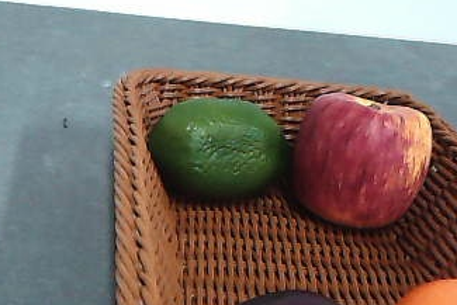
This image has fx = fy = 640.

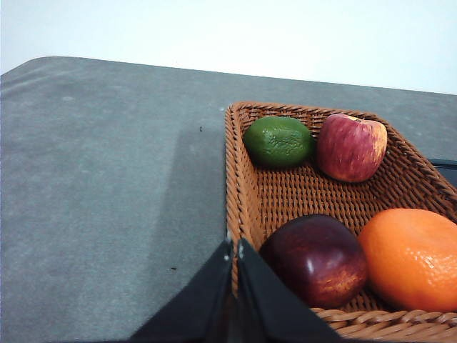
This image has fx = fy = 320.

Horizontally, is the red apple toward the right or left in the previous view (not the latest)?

right

